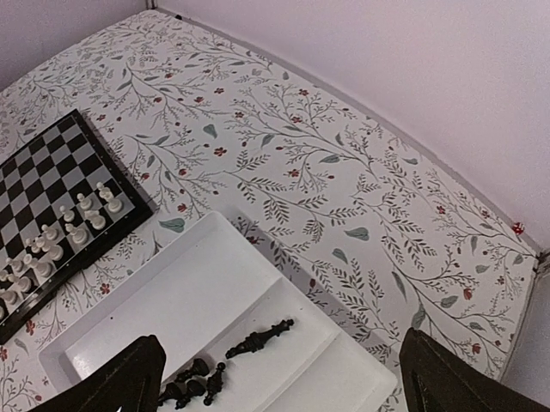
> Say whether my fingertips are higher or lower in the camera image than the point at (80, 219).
lower
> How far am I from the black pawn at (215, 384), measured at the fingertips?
19.8 cm
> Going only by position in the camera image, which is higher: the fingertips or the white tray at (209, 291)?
the white tray at (209, 291)
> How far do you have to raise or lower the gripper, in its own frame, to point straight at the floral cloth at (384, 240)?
10.2 cm down
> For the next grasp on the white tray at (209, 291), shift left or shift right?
left
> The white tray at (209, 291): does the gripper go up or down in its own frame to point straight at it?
down
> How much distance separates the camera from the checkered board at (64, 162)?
35.3 cm
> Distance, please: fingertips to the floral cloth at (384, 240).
28.7 cm
